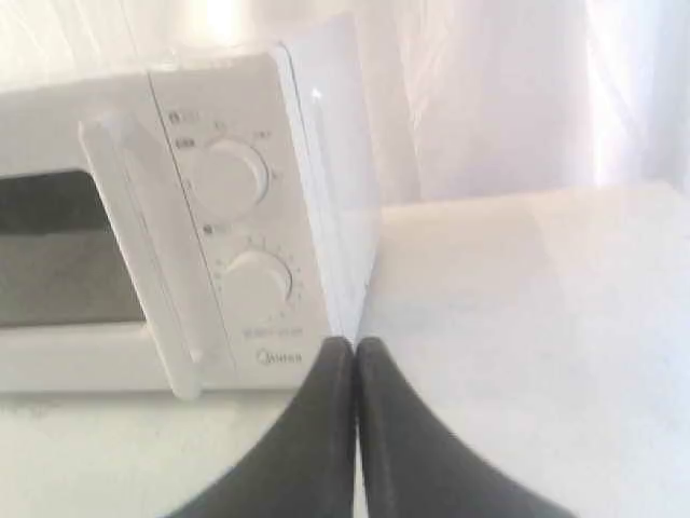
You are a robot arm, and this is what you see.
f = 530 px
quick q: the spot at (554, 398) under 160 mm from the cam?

No

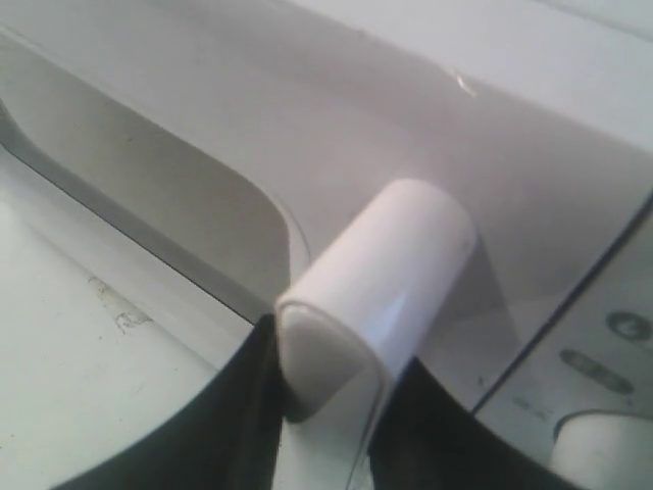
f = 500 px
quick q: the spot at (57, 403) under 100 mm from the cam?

No

